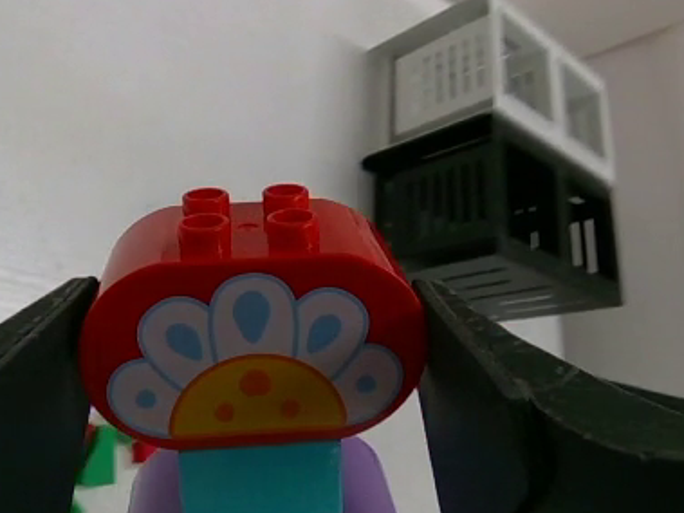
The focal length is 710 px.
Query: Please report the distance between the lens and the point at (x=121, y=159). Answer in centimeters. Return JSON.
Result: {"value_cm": 43.4}
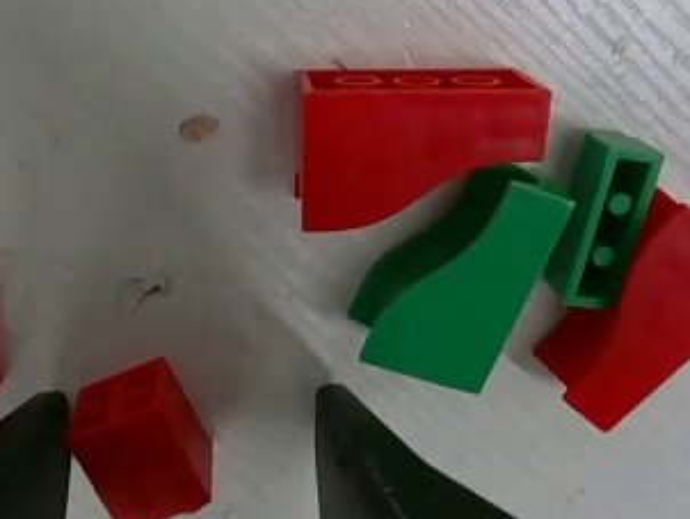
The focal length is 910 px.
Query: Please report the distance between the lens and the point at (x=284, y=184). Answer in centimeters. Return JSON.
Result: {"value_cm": 13.5}
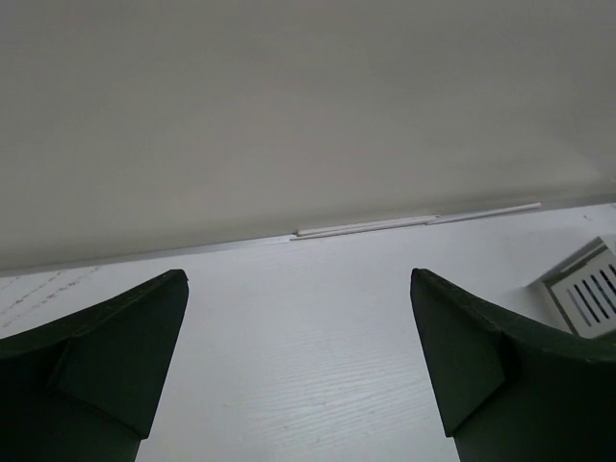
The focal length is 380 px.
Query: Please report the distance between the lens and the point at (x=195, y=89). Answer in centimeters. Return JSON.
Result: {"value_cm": 30.8}
